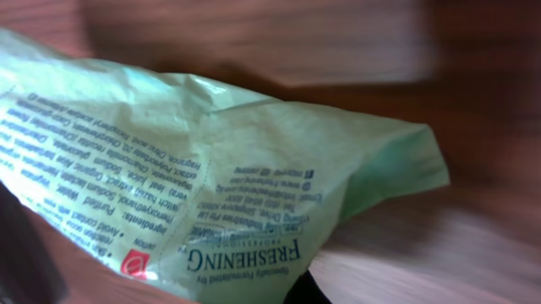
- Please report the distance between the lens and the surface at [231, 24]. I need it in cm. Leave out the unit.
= 7.6
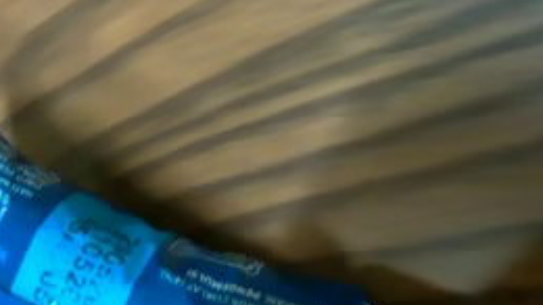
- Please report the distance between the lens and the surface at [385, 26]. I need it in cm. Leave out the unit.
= 8.8
